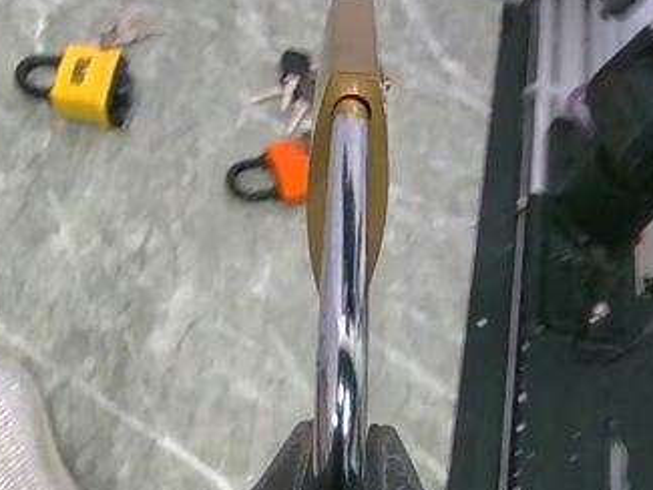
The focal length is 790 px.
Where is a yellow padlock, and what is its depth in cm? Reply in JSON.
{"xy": [91, 91], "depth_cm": 47.4}
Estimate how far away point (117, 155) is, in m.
0.489
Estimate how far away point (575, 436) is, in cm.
47.9
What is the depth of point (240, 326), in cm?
45.4
